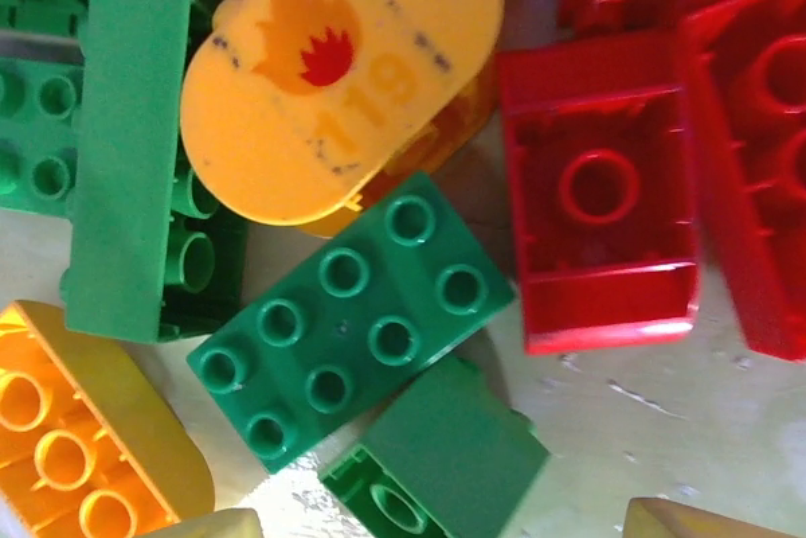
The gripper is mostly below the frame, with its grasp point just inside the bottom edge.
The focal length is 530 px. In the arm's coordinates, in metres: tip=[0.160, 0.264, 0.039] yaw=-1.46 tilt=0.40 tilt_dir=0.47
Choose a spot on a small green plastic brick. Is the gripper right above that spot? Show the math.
Small green plastic brick: pixel (437, 464)
Going straight down, the gripper lands at: (445, 523)
Error right in the picture ≈ -0.002 m
Error up in the picture ≈ 0.009 m
Picture right, in the arm's axes = (cos(yaw), sin(yaw)) = (cos(-1.46), sin(-1.46)) = (0.111, -0.994)
Picture up, in the arm's axes = (-sin(yaw), cos(yaw)) = (0.994, 0.111)
Move = error right · picture right + error up · picture up = -0.002 · (0.111, -0.994) + 0.009 · (0.994, 0.111) = (0.009, 0.003) m
New position = tip + move = (0.160, 0.264) + (0.009, 0.003) = (0.169, 0.267) m
Length of the move = √(0.009² + 0.003²) = 0.009 m
Lined up (within 0.02 m)? 0.009 < 0.02, so yes
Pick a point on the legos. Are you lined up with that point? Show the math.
Legos: pixel (352, 336)
Going straight down, the gripper lands at: (445, 523)
Error right in the picture ≈ -0.018 m
Error up in the picture ≈ 0.033 m
Picture right, in the arm's axes = (cos(yaw), sin(yaw)) = (cos(-1.46), sin(-1.46)) = (0.111, -0.994)
Picture up, in the arm's axes = (-sin(yaw), cos(yaw)) = (0.994, 0.111)
Move = error right · picture right + error up · picture up = -0.018 · (0.111, -0.994) + 0.033 · (0.994, 0.111) = (0.031, 0.022) m
New position = tip + move = (0.160, 0.264) + (0.031, 0.022) = (0.191, 0.286) m
Length of the move = √(0.031² + 0.022²) = 0.038 m
Lined up (within 0.02 m)? 0.038 ≥ 0.02, so no
